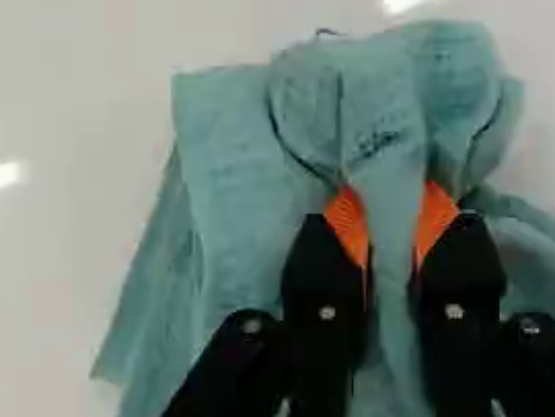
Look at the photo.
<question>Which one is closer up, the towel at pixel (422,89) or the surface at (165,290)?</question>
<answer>The towel at pixel (422,89) is closest.</answer>
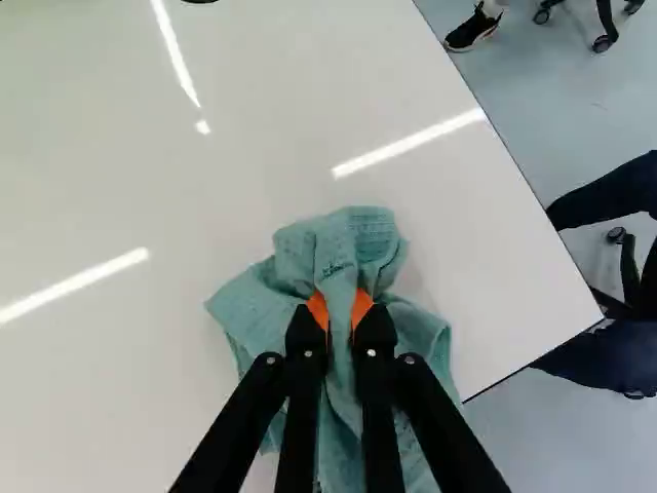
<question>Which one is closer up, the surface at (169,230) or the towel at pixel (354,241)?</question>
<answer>The towel at pixel (354,241) is closest.</answer>
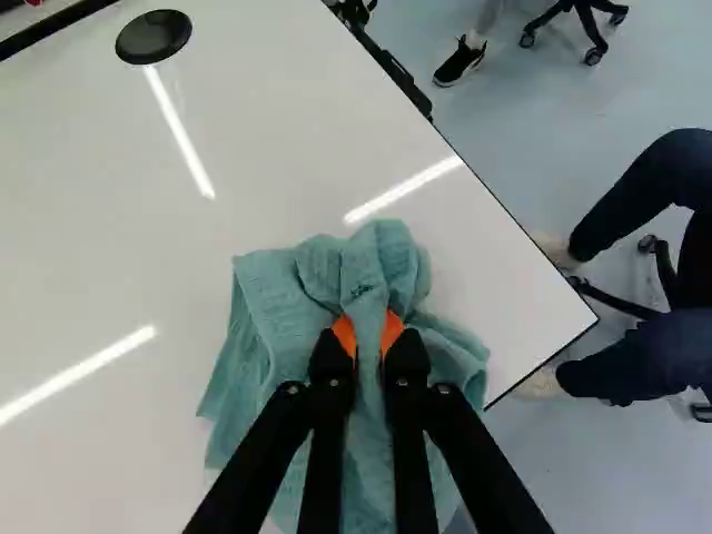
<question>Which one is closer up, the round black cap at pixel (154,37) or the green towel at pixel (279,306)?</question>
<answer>The green towel is closest.</answer>
